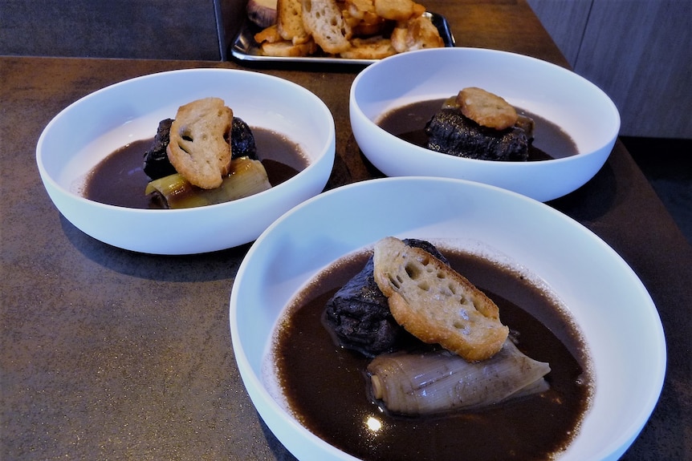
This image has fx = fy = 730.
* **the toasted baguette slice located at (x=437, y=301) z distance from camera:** 37 centimeters.
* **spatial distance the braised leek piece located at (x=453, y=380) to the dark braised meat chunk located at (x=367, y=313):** 5 centimeters.
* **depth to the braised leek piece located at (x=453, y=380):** 35 centimeters.
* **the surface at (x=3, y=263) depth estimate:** 44 centimeters.
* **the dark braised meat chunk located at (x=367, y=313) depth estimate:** 37 centimeters.
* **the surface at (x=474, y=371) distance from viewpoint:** 35 centimeters.
